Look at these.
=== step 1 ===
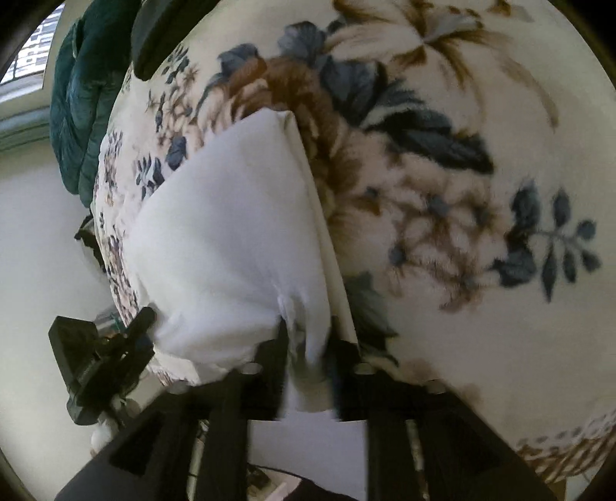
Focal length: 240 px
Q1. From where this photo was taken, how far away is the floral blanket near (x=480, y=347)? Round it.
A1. About 4 in.

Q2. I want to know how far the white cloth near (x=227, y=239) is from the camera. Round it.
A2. About 5 in.

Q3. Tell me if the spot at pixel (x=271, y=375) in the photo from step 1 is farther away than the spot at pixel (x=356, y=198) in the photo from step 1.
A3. No.

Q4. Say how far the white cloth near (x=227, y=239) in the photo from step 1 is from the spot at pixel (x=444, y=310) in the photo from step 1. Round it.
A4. About 5 in.

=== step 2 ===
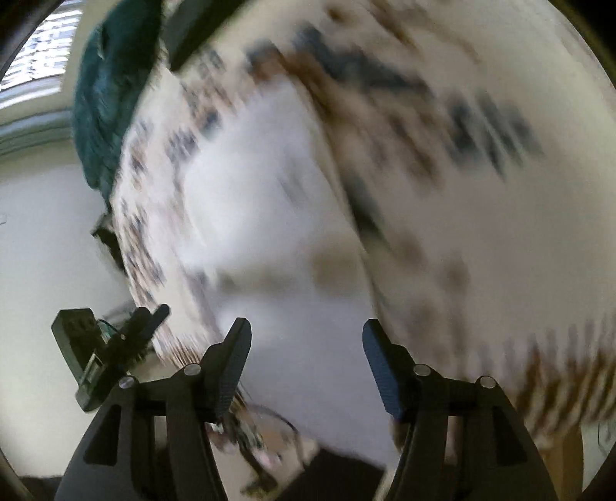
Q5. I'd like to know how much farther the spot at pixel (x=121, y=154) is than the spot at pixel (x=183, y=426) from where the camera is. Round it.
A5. About 23 in.

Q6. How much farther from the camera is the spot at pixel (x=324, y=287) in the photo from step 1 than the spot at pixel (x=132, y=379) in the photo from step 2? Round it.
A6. 2 in.

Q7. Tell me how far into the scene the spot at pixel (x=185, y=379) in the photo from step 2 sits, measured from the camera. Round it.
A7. About 3 in.

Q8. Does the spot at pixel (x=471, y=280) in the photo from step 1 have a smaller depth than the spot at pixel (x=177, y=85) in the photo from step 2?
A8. Yes.

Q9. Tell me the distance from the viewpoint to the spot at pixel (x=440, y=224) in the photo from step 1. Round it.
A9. About 4 in.

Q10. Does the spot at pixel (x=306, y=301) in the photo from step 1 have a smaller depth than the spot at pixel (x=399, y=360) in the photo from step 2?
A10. No.

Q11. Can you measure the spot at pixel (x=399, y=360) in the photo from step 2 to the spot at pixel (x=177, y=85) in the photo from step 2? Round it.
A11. About 20 in.

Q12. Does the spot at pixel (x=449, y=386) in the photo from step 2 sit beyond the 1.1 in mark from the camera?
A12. Yes.

